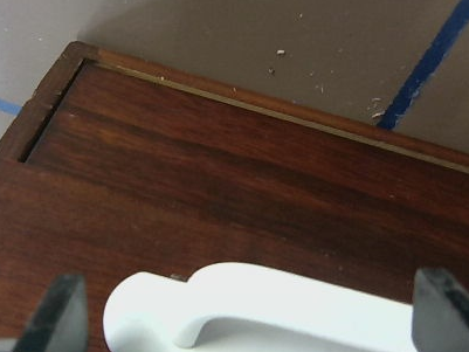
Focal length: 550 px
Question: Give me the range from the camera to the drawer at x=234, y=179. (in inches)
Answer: 10.2 inches.

